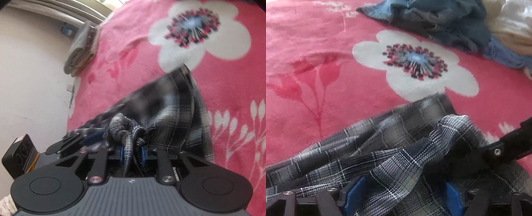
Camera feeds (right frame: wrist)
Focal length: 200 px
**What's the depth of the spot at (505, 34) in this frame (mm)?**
478 millimeters

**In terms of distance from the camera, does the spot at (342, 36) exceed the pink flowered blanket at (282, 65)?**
Yes

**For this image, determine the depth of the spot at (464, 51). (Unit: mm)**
480 millimeters

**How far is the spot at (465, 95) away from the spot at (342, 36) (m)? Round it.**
0.26 meters

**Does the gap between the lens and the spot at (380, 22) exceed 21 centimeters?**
Yes

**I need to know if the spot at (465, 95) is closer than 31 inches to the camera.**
Yes

